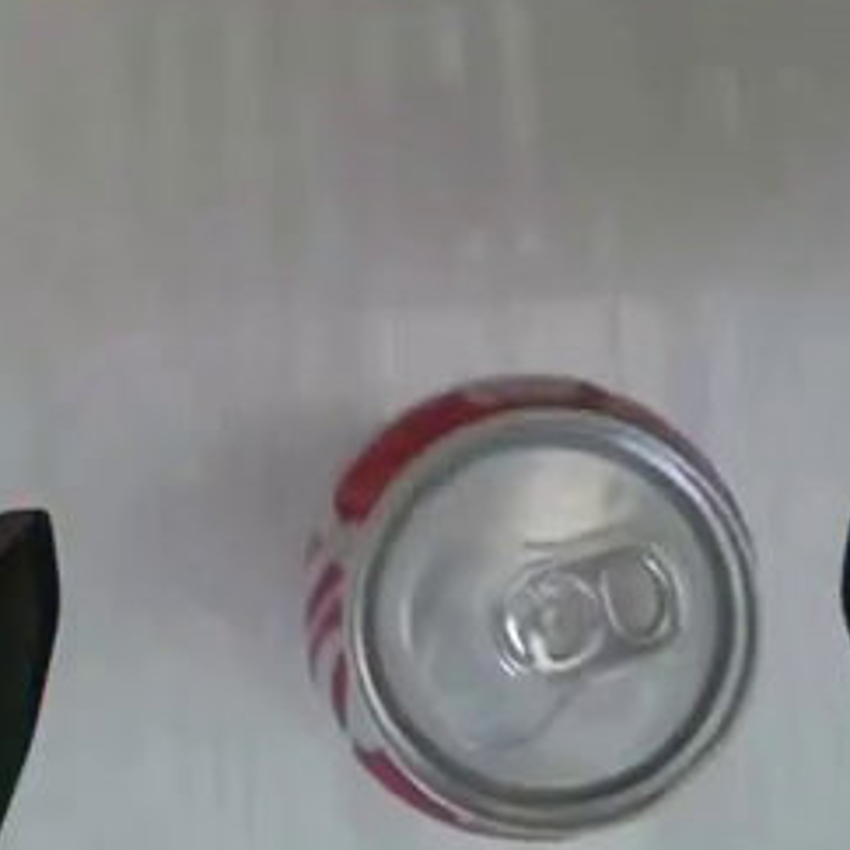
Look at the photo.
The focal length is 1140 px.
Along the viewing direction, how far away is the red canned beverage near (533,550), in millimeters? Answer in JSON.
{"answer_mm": 147}
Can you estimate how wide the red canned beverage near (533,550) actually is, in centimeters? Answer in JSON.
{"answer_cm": 6}
